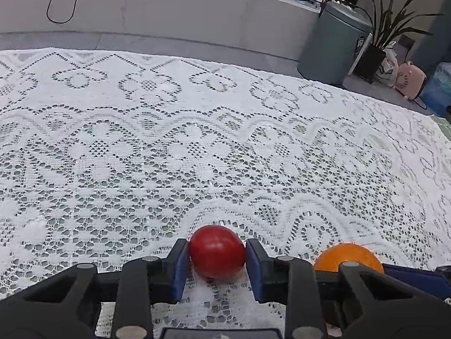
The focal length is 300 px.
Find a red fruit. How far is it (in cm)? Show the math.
Position in the image: (217, 257)
Endpoints: (217, 225), (217, 279)
Span in pixels = 279 - 225 = 54 px
Real span ≈ 2.8 cm
Depth = focal length * real span / span in pixels = 300 * 2.8 / 54 = 15.6 cm
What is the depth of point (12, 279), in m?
0.129
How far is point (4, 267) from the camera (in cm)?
12.9
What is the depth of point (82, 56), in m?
0.283
